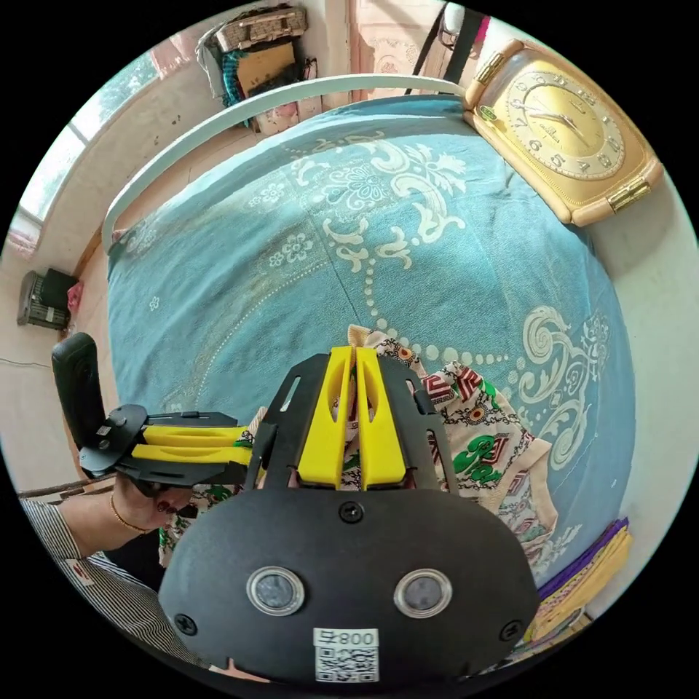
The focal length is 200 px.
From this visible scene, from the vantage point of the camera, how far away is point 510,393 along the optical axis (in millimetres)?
194

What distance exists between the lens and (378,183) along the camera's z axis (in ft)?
0.719

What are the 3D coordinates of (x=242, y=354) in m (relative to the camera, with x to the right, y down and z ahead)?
(-0.119, -0.001, 0.212)

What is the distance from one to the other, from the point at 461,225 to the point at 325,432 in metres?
0.287

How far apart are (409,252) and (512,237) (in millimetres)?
170

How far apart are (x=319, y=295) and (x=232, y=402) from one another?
156 millimetres

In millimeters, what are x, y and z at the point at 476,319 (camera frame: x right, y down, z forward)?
(145, -41, 204)

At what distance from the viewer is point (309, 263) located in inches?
8.50

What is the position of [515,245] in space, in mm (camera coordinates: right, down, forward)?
(234, -153, 205)

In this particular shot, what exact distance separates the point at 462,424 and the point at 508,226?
285mm

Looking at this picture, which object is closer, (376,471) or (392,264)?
(376,471)

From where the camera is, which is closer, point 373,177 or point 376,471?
point 376,471

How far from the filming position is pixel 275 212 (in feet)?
0.727

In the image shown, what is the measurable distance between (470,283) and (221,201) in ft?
1.231

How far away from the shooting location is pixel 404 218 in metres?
0.215

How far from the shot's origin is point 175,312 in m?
0.217

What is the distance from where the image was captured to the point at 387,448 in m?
0.067

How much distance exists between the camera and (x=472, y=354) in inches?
7.90

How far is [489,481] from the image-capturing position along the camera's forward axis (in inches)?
7.16

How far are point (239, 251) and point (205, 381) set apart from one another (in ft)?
0.551
